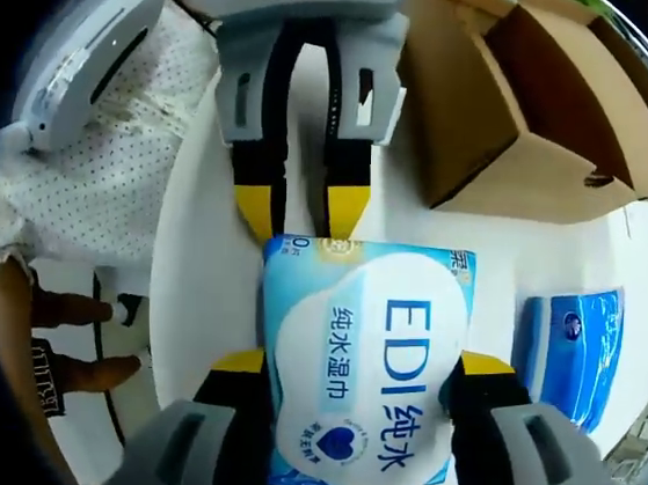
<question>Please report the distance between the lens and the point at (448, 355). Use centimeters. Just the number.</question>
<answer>7.6</answer>
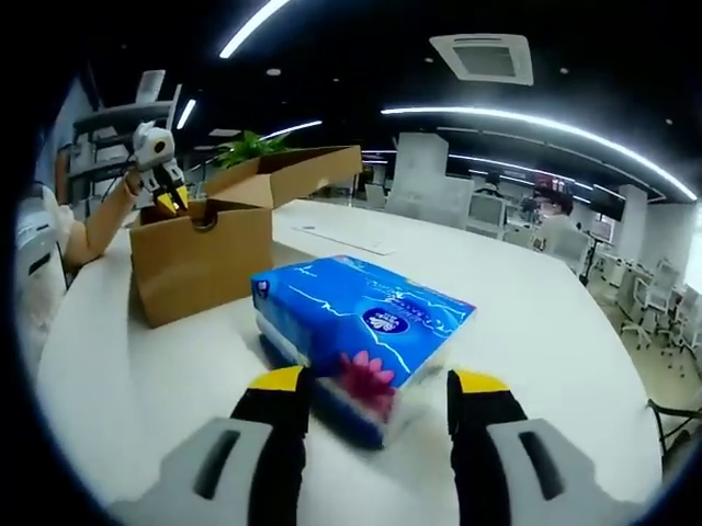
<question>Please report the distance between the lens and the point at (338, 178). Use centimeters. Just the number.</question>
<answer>27.2</answer>
